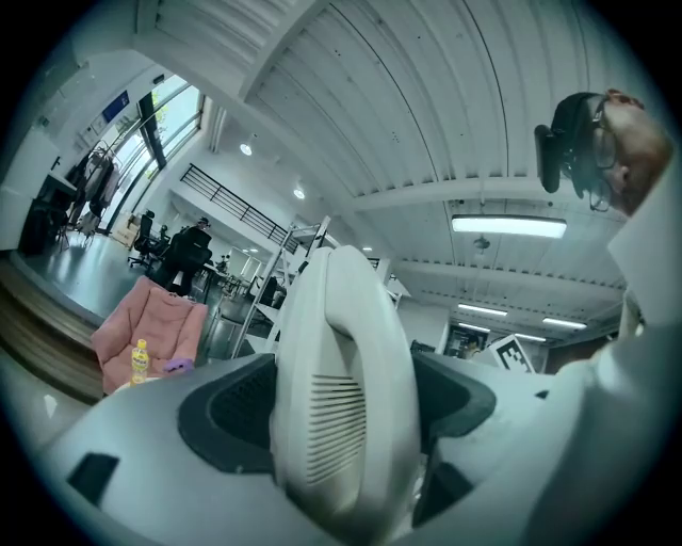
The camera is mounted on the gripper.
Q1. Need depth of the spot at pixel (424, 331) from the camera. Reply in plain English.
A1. Looking through the camera, the spot at pixel (424, 331) is about 487.8 centimeters away.

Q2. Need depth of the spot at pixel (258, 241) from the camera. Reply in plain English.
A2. Looking through the camera, the spot at pixel (258, 241) is about 642.5 centimeters away.

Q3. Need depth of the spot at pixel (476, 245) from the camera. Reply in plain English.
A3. Looking through the camera, the spot at pixel (476, 245) is about 148.5 centimeters away.

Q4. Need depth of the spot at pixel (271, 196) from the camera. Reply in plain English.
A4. Looking through the camera, the spot at pixel (271, 196) is about 631.2 centimeters away.

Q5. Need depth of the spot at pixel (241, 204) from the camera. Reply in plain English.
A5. Looking through the camera, the spot at pixel (241, 204) is about 561.2 centimeters away.

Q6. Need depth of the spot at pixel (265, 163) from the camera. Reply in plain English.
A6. Looking through the camera, the spot at pixel (265, 163) is about 558.4 centimeters away.

